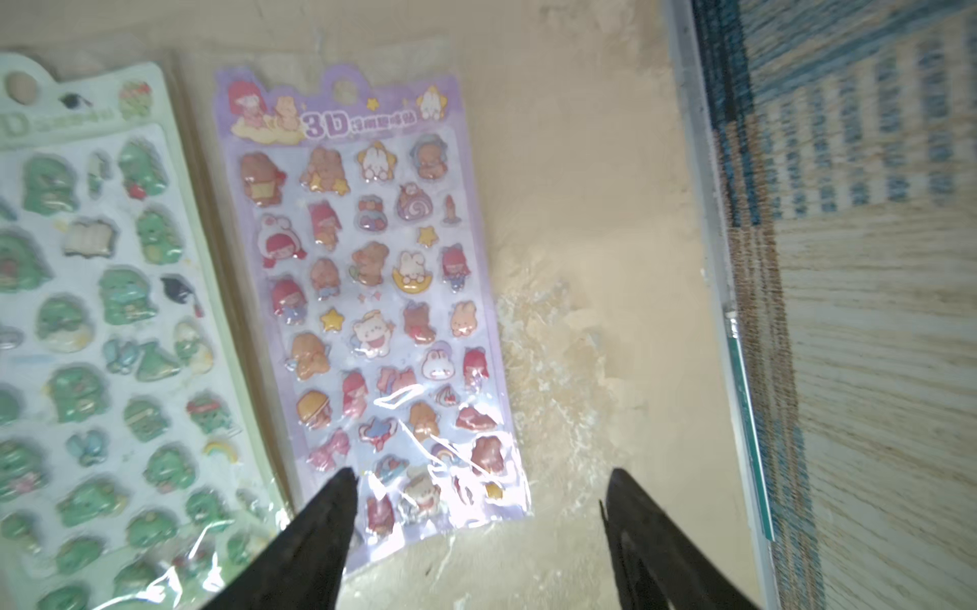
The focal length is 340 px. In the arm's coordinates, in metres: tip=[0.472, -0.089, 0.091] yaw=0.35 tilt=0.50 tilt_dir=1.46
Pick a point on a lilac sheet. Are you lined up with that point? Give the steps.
Lilac sheet: pixel (370, 296)
Going straight down, the gripper lands at: (449, 413)
Error right in the picture ≈ -0.036 m
Error up in the picture ≈ 0.053 m
Picture right, in the arm's axes = (cos(yaw), sin(yaw)) = (cos(0.35), sin(0.35)) = (0.939, 0.343)
Picture up, in the arm's axes = (-sin(yaw), cos(yaw)) = (-0.343, 0.939)
Move = error right × picture right + error up × picture up = -0.036 × (0.939, 0.343) + 0.053 × (-0.343, 0.939) = (-0.052, 0.037) m
Goal = tip + move = (0.472, -0.089) + (-0.052, 0.037) = (0.420, -0.052) m
Length of the move = √((-0.052)² + 0.037²) = 0.064 m
Lined up (within 0.02 m)? 0.064 ≥ 0.02, so no
